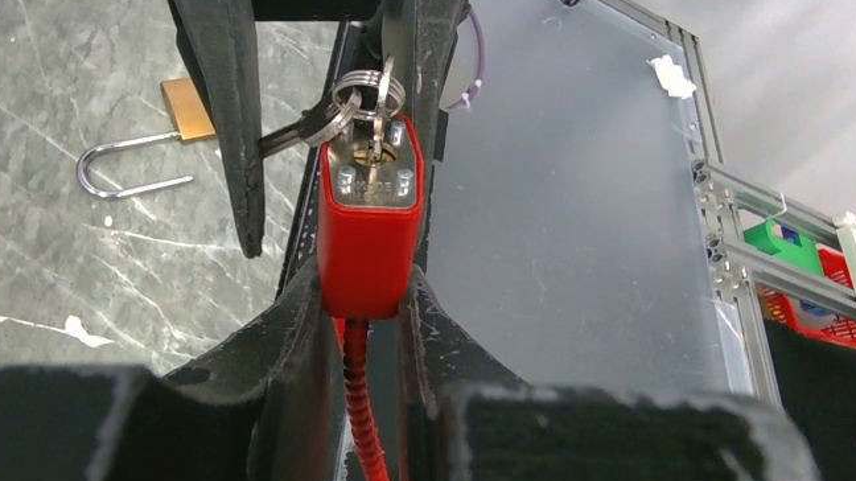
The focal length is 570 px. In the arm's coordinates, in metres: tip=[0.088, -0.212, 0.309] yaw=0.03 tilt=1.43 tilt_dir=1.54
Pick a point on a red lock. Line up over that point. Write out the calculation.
Red lock: pixel (370, 200)
Going straight down, the gripper lands at: (208, 436)
Gap right in the picture ≈ -0.019 m (measured parallel to the ground, though from here the point appears right of the landing spot)
Gap up in the picture ≈ -0.008 m (measured parallel to the ground, though from here the point appears above the landing spot)
Picture right, in the arm's axes = (cos(yaw), sin(yaw)) = (cos(0.03), sin(0.03)) = (1.000, 0.030)
Picture up, in the arm's axes = (-sin(yaw), cos(yaw)) = (-0.030, 1.000)
Move = gap right × picture right + gap up × picture up = -0.019 × (1.000, 0.030) + (-0.008) × (-0.030, 1.000) = (-0.019, -0.009) m
Target = tip + move = (0.088, -0.212) + (-0.019, -0.009) = (0.069, -0.221) m
Length of the move = √((-0.019)² + (-0.009)²) = 0.021 m
Lined up to begin with (within 0.02 m)? 0.021 ≥ 0.02, so no
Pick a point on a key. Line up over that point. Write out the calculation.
Key: pixel (324, 120)
Going straight down, the gripper lands at: (208, 436)
Gap right in the picture ≈ -0.028 m (measured parallel to the ground, though from here the point appears right of the landing spot)
Gap up in the picture ≈ 0.009 m
Picture right, in the arm's axes = (cos(yaw), sin(yaw)) = (cos(0.03), sin(0.03)) = (1.000, 0.030)
Picture up, in the arm's axes = (-sin(yaw), cos(yaw)) = (-0.030, 1.000)
Move = gap right × picture right + gap up × picture up = -0.028 × (1.000, 0.030) + 0.009 × (-0.030, 1.000) = (-0.028, 0.008) m
Target = tip + move = (0.088, -0.212) + (-0.028, 0.008) = (0.060, -0.204) m
Length of the move = √((-0.028)² + 0.008²) = 0.029 m
Lined up to begin with (within 0.02 m)? 0.029 ≥ 0.02, so no
